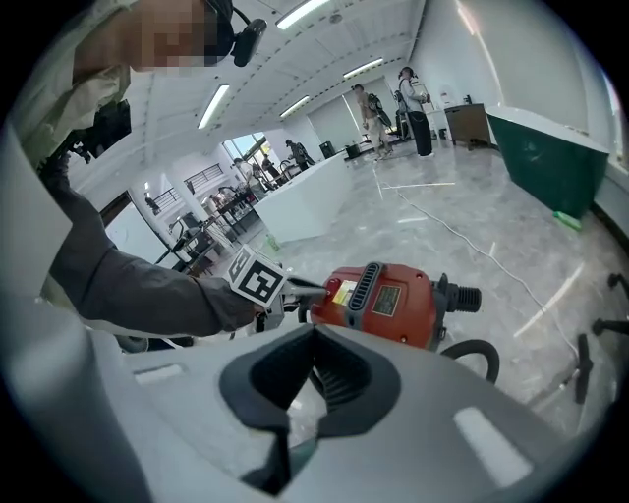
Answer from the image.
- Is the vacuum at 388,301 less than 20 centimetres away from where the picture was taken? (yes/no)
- no
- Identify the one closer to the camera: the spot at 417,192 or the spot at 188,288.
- the spot at 188,288
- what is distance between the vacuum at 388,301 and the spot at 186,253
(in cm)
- around 402.6 centimetres
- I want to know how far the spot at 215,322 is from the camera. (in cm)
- around 18.6 centimetres
